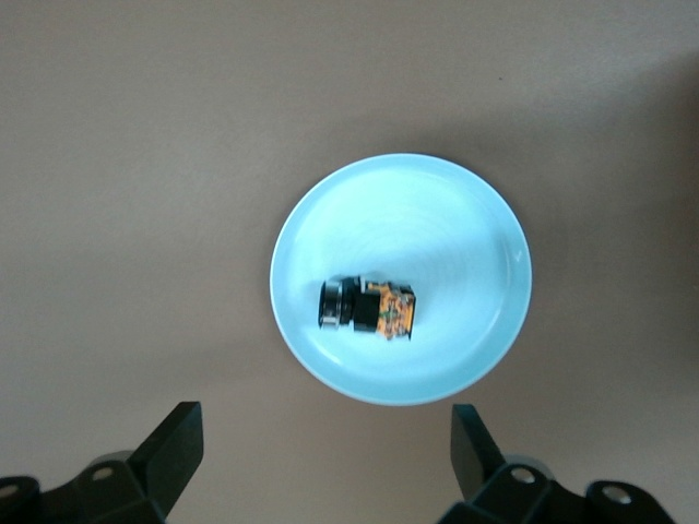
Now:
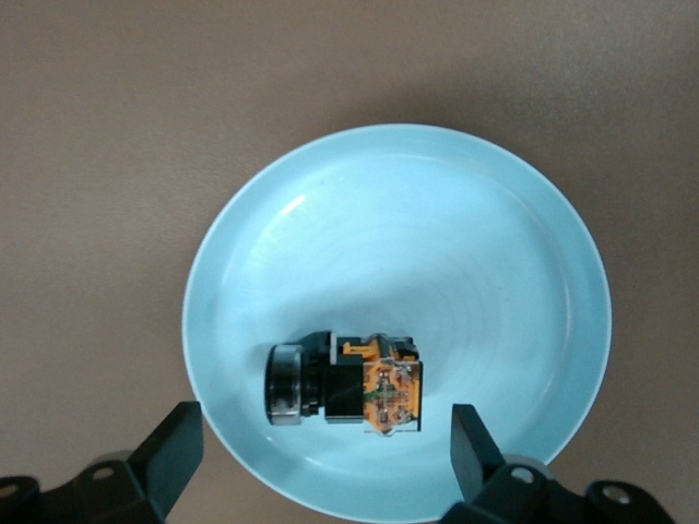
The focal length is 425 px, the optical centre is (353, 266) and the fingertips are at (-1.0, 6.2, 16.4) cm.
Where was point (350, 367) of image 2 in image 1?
[372, 296]
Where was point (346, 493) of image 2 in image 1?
[361, 380]
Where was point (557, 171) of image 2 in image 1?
[508, 190]
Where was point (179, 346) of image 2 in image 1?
[265, 278]
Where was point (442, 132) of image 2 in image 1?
[441, 162]
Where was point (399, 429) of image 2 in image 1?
[397, 338]
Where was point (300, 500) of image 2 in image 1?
[333, 380]
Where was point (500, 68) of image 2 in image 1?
[481, 125]
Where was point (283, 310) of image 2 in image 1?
[331, 260]
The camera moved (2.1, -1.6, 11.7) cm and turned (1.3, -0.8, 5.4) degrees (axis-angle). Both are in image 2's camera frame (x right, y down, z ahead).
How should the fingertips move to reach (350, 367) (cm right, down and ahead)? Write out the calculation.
Match in image 1: (372, 296)
Lens distortion: small
With the camera's turn undone = (372, 296) rotated by (-1.3, 0.8, -5.4) degrees = (381, 304)
Disparity in y = 304 - 367 = -63 px
Pixels from centre = 304 - 266 = 38 px
Depth = (focal length * move down - pixels from centre * move ahead) / disparity = (425 * (-1.6) - 38 * 11.7) / (-63) = (-680 - 444.6) / (-63) = -1124.6 / (-63) = 17.9 cm
Right of the camera = (x - centre x) * depth / focal length = (350 - 353) * 17.9 / 425 = -0.1 cm
Down from the camera = (y - centre y) * depth / focal length = (367 - 266) * 17.9 / 425 = 4.3 cm
From the fingertips = (right, down, depth) - fingertips = (-0.1, 4.3, 17.9) - (-1.0, 6.2, 16.4) = (0.9, -1.9, 1.5) cm
Is that point where the fingertips would close? no
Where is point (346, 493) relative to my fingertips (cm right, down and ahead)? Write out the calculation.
Match in image 1: (361, 380)
Lens distortion: small
With the camera's turn undone = (361, 380) rotated by (-1.3, 0.8, -5.4) degrees = (378, 389)
Disparity in y = 389 - 493 = -104 px
Pixels from centre = 389 - 266 = 123 px
Depth = (focal length * move down - pixels from centre * move ahead) / disparity = (425 * (-1.6) - 123 * 11.7) / (-104) = (-680 - 1439.1) / (-104) = -2119.1 / (-104) = 20.4 cm
Right of the camera = (x - centre x) * depth / focal length = (346 - 353) * 20.4 / 425 = -0.3 cm
Down from the camera = (y - centre y) * depth / focal length = (493 - 266) * 20.4 / 425 = 10.9 cm
From the fingertips = (right, down, depth) - fingertips = (-0.3, 10.9, 20.4) - (-1.0, 6.2, 16.4) = (0.7, 4.7, 4.0) cm
Is that point where the fingertips would close? no
